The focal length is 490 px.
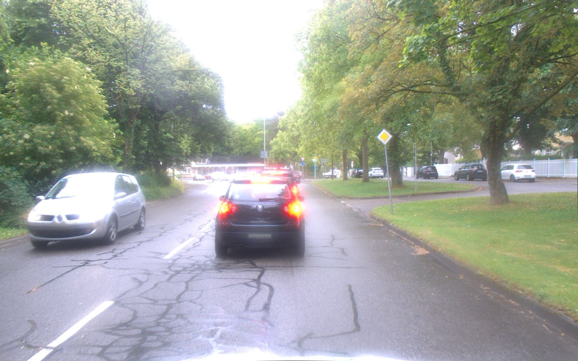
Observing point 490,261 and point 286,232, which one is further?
point 286,232

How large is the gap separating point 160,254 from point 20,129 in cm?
986

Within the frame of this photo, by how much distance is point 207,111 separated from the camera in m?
35.8

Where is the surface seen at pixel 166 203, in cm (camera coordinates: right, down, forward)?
(-713, 139, 2717)

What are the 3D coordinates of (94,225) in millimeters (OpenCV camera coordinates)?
(-4590, 1056, 11214)

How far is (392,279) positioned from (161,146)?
29244mm

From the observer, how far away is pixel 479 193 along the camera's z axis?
2595 centimetres

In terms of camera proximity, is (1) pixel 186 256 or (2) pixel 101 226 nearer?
(1) pixel 186 256

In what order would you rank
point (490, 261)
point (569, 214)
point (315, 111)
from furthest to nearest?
1. point (315, 111)
2. point (569, 214)
3. point (490, 261)

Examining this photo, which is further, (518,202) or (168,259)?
(518,202)

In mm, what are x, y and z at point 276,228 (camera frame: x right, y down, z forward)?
(-313, 865, 8729)

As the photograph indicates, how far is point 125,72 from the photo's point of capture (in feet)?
95.1

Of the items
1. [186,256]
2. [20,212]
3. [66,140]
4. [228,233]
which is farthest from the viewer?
[66,140]

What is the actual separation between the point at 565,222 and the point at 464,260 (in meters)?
5.75

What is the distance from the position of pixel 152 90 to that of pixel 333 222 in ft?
58.4

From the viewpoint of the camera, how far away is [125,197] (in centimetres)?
1226

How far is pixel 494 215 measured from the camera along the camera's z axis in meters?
15.1

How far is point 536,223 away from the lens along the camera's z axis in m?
13.1

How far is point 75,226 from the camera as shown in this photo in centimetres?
1100

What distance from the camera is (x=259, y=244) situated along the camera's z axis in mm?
8700

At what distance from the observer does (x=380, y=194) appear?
2923cm

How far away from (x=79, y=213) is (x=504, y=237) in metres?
9.51

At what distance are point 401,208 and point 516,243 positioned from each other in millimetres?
9607
